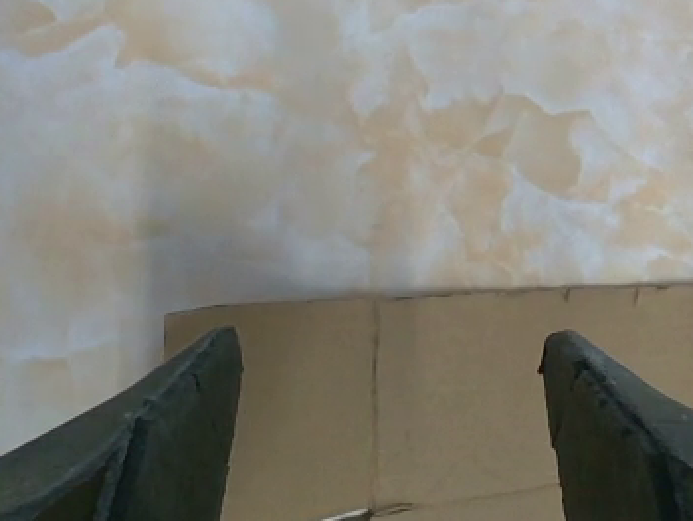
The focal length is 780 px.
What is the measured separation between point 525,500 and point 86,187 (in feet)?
0.50

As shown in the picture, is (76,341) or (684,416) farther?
(76,341)

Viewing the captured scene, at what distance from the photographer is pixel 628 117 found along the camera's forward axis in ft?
0.82

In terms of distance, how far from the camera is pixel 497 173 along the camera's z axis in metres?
0.23

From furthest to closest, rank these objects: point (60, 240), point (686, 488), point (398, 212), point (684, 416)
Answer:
point (398, 212) → point (60, 240) → point (684, 416) → point (686, 488)

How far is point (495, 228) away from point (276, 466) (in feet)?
0.30

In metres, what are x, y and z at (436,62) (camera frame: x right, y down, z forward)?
(0.026, -0.057, 0.222)

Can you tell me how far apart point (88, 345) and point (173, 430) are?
0.08 metres

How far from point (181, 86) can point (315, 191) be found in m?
0.04

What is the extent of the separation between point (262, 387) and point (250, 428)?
0.01 meters

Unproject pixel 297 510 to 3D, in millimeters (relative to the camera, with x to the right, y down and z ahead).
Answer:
(-12, 65, 202)

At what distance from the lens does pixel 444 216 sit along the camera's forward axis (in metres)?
0.22

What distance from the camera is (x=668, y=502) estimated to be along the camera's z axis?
83mm

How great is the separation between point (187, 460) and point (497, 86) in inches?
6.16

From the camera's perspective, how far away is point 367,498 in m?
0.21

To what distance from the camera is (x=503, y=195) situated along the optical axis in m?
0.23

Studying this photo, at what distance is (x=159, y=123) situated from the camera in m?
0.19

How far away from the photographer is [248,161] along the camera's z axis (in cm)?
20.1

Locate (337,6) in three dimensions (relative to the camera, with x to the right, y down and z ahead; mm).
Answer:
(-2, -69, 211)

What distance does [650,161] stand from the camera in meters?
0.25

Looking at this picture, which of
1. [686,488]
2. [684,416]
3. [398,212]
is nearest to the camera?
[686,488]

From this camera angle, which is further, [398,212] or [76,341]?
[398,212]

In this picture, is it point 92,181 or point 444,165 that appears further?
point 444,165
